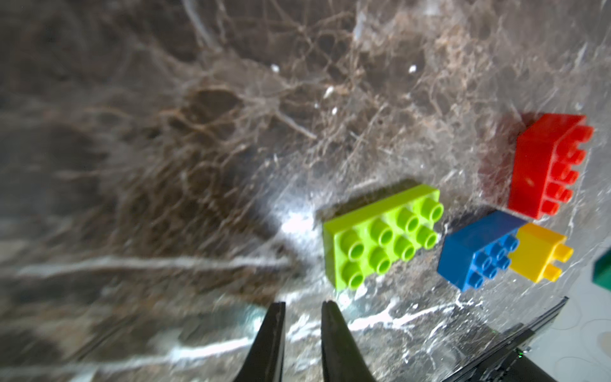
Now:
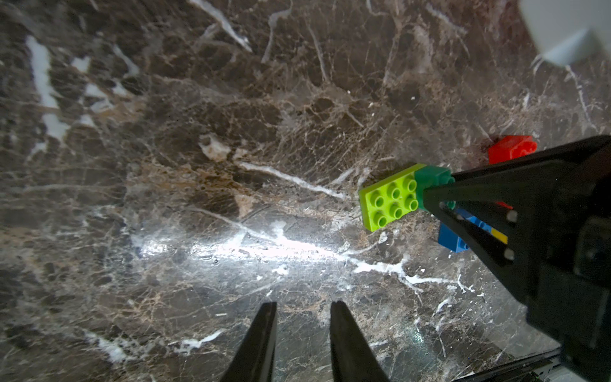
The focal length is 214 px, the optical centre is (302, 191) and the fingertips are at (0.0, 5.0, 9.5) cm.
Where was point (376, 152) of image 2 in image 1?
[345, 177]
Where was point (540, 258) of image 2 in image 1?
out of view
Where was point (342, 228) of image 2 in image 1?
[293, 302]
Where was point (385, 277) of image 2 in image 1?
[365, 332]
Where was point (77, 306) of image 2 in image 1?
out of view
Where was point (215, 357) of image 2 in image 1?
out of view
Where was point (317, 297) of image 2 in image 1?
out of view
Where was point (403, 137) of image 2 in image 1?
[394, 142]
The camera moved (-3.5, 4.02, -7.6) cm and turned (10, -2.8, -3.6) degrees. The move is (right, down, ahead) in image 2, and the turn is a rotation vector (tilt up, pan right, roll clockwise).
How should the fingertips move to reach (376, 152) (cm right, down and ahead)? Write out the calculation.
In image 1: (345, 177)
Lens distortion: small
Without the rotation = (345, 177) rotated by (-10, 2.8, 3.6) degrees = (356, 218)
Parallax in y = 218 - 152 = 66 px
Pixels from centre = 218 - 191 = 27 px
Depth = (focal length × move down - pixels from centre × move ahead) / parallax = (214 × 4.02 - 27 × (-7.6)) / 66 = (860.28 - (-205.2)) / 66 = 1065.48 / 66 = 16.1 cm
Right of the camera ≈ 5.6 cm
Down from the camera ≈ -2.7 cm
From the fingertips = (right, down, depth) - fingertips = (5.6, -2.7, 16.1) - (0.0, 5.0, 9.5) = (5.6, -7.7, 6.6) cm
Between the fingers? no
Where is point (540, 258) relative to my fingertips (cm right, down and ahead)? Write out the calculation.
In image 1: out of view, so can't triangulate
Depth ≈ 9.8 cm
Right of the camera ≈ 10.9 cm
Down from the camera ≈ 2.9 cm
From the fingertips = (right, down, depth) - fingertips = (10.9, 2.9, 9.8) - (0.0, 5.0, 9.5) = (10.9, -2.1, 0.3) cm
Between the fingers? no
